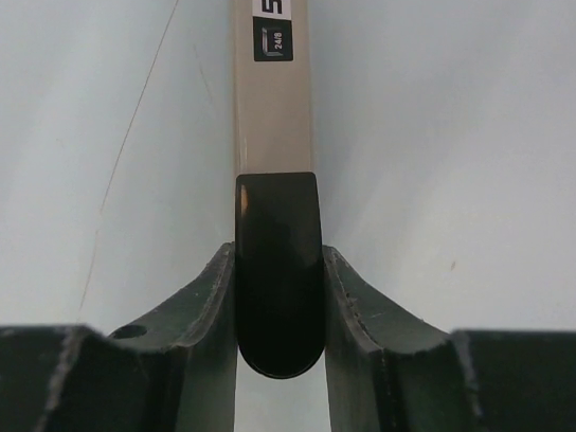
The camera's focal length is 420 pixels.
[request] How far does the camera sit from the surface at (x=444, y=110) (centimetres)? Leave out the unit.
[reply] 17.5
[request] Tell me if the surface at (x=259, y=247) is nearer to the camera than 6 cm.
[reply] No.
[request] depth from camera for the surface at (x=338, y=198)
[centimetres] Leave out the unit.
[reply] 17.9
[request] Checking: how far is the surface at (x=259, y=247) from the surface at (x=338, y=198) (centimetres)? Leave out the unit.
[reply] 6.1
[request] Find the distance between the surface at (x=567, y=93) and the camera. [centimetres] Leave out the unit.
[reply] 17.2
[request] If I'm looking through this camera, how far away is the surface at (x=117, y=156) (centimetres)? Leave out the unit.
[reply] 18.1
